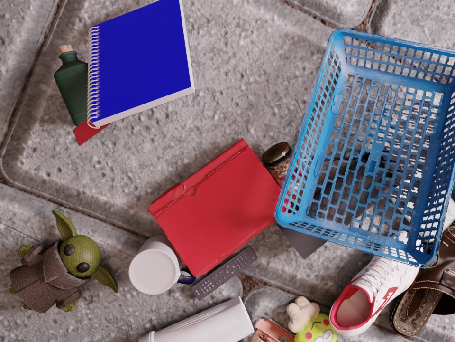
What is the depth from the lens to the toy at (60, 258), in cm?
75.3
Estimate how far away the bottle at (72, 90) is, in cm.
73.4
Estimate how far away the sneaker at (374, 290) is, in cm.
81.3
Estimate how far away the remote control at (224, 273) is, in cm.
82.8
